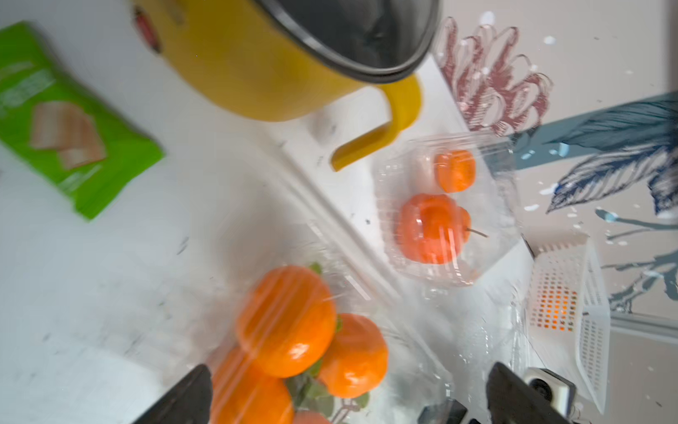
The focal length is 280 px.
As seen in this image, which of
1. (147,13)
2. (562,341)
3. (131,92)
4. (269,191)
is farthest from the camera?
(562,341)

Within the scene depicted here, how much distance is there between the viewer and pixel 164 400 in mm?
77

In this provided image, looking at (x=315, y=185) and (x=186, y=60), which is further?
(x=315, y=185)

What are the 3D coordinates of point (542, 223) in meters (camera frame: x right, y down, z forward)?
(0.466, 0.025, 0.626)

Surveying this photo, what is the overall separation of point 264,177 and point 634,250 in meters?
0.771

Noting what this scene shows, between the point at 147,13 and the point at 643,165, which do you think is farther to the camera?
the point at 643,165

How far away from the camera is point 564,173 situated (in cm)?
50.8

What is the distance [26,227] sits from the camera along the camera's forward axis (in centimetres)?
14.9

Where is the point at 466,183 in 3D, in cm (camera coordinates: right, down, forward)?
(17.5, -3.6, 37.8)

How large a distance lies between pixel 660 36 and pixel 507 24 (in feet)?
0.540

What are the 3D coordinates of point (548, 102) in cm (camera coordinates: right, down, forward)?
(32.5, -15.9, 42.7)

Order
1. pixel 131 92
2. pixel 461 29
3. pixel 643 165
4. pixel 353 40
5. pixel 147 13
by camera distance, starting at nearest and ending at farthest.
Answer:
1. pixel 353 40
2. pixel 147 13
3. pixel 131 92
4. pixel 461 29
5. pixel 643 165

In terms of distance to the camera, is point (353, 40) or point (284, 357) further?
point (284, 357)

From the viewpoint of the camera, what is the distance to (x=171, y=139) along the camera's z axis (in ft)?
0.629

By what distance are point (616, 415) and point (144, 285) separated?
1.010 m

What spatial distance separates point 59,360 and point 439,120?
1.442 feet

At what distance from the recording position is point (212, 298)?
204mm

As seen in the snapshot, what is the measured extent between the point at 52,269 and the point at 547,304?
74.6 cm

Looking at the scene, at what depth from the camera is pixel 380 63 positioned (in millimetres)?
143

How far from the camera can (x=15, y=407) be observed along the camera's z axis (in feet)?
0.475

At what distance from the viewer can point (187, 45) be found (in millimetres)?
154

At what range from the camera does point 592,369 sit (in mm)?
689

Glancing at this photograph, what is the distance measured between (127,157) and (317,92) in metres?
0.117
